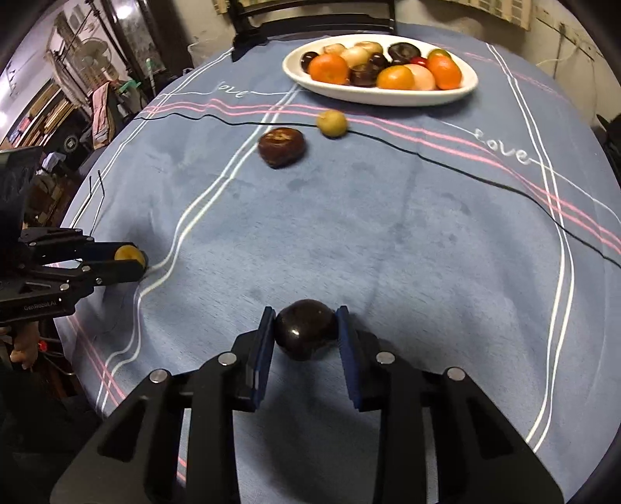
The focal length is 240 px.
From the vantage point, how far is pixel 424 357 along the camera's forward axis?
0.113m

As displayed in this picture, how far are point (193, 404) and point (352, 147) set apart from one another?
0.209 m

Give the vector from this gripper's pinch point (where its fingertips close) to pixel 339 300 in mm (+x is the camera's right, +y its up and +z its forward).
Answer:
(18, 8, 9)

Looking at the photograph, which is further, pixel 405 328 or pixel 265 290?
pixel 265 290

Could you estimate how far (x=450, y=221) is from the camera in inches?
5.71

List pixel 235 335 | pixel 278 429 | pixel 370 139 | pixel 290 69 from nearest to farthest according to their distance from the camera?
1. pixel 278 429
2. pixel 235 335
3. pixel 370 139
4. pixel 290 69

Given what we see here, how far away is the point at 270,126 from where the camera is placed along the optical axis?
0.755ft

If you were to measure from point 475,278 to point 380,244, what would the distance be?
2.68 inches

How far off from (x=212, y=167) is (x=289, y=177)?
0.090 m

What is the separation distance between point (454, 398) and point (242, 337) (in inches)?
3.28

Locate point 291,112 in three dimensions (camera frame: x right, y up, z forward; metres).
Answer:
(-0.018, 0.157, 0.232)

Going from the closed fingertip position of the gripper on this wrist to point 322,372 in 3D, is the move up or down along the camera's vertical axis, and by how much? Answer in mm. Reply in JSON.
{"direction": "down", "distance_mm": 30}

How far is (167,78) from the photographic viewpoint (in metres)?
1.060

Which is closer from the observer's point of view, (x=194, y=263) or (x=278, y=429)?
(x=278, y=429)

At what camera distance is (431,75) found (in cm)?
18.5

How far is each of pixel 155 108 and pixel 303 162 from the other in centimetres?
39.6

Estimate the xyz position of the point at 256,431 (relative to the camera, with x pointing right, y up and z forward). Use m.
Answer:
(-0.030, -0.105, 0.109)

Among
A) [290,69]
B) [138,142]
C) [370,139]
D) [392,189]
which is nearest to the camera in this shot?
[392,189]

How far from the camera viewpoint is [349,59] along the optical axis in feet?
0.749

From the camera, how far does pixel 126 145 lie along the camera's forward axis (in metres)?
0.308

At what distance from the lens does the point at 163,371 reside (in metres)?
0.064

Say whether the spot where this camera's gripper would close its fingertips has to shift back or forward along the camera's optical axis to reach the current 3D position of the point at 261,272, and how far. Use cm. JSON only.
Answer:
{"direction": "forward", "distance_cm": 2.9}

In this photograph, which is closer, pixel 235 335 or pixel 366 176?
pixel 235 335

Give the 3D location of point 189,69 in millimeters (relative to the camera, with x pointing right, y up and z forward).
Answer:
(-716, 1112, 984)

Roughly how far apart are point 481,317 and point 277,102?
0.297 meters

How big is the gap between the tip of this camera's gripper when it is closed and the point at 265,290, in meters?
0.038

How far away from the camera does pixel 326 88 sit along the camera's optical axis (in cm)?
19.4
